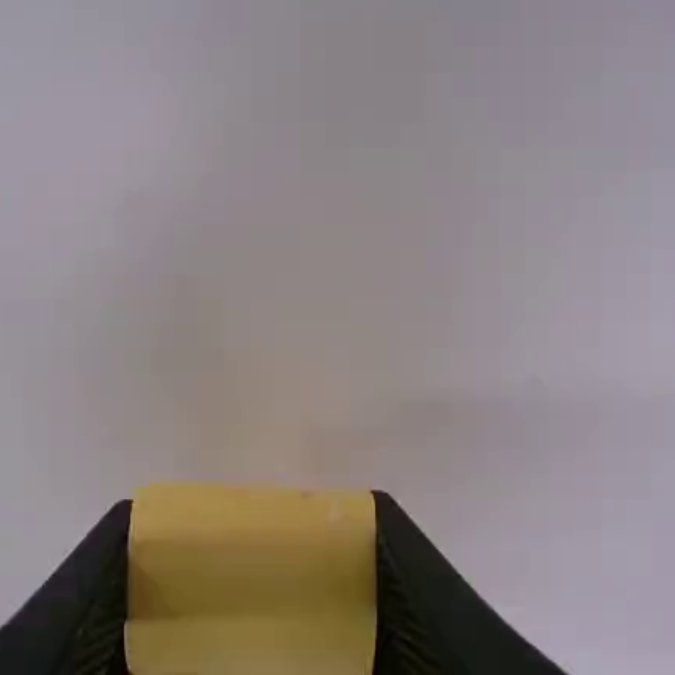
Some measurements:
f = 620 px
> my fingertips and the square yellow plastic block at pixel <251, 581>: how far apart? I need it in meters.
0.016 meters.
